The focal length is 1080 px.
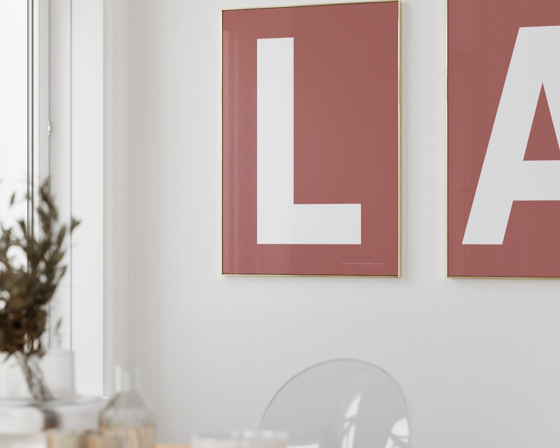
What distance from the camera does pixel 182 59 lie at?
3565 mm

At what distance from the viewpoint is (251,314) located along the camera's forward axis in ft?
11.3

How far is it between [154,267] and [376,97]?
92cm

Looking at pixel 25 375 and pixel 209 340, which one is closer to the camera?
pixel 25 375

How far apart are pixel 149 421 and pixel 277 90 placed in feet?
5.61

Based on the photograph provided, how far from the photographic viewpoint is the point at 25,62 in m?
3.50

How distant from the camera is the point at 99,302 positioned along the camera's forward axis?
3450mm

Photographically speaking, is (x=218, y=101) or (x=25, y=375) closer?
(x=25, y=375)

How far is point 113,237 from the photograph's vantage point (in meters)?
3.48

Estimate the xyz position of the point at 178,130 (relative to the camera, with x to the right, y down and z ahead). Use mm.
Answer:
(-334, -308, 3564)

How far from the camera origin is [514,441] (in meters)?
3.14

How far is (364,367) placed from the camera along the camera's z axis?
2.54 meters

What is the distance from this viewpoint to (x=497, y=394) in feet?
10.4

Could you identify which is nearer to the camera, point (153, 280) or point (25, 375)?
point (25, 375)

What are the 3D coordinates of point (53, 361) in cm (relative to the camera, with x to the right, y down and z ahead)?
(-43, 26, 204)

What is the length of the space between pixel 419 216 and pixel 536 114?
0.45 meters

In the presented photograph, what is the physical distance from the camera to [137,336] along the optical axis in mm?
3579

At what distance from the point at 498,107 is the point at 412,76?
28 cm

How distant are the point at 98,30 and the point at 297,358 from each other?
48.6 inches

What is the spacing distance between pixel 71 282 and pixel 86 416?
5.01 feet

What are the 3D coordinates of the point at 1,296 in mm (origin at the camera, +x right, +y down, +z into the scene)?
(-507, 132, 1952)
